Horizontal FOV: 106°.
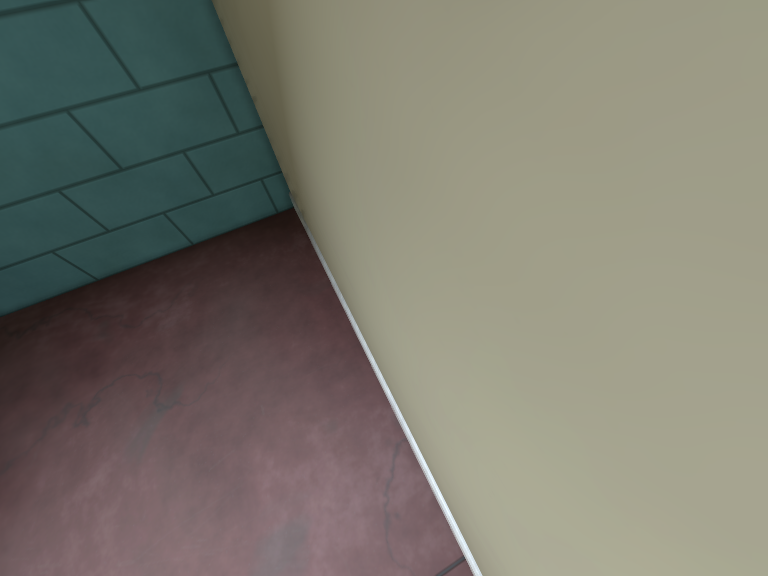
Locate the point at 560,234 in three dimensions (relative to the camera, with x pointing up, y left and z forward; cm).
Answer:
(1.4, -4.6, 7.5)

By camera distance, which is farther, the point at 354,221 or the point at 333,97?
the point at 354,221

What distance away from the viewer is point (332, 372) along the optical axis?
1.068 metres

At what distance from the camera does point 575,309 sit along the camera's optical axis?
0.081 meters

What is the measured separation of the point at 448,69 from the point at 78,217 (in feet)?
5.311

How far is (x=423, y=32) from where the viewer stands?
0.297 ft

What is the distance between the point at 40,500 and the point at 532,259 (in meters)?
1.549

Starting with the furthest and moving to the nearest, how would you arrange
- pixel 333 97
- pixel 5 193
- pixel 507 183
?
1. pixel 5 193
2. pixel 333 97
3. pixel 507 183

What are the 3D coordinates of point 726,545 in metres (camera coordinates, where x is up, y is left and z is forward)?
(-0.062, -0.082, 0.069)

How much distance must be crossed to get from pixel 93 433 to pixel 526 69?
150.9 centimetres

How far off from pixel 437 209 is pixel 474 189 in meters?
0.031

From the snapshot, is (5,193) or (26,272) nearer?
(5,193)

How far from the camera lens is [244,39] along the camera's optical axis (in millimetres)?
532

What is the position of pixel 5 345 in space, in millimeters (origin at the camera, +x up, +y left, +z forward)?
(-241, 1584, 1208)

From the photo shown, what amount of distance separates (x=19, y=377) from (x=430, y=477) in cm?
159.9

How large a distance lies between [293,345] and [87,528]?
0.774m

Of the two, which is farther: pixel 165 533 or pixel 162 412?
pixel 162 412

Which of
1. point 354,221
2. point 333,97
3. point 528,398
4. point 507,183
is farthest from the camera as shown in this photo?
point 354,221

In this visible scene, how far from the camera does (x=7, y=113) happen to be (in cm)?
85.2

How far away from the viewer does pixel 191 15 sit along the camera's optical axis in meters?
0.871

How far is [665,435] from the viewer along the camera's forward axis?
72 millimetres

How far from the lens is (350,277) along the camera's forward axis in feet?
1.922

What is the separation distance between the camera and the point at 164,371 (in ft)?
3.634
